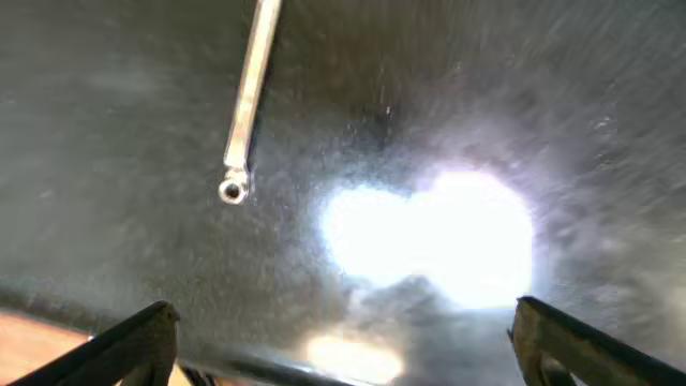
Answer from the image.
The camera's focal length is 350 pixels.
Input: What depth would a depth sensor at the camera report for the small metal wrench at pixel [247, 102]?
Output: ~24.0 centimetres
Input: distance camera pixel [236, 248]
Output: ~26.8 centimetres
Input: Tell me if pixel [507, 47] is nearer to the camera than 48 centimetres. Write 1 for yes and 0 for no.
Output: 1
Input: Pixel [149, 208] nearer to the lens than pixel [503, 138]? Write 1 for yes and 0 for no.
Output: 0
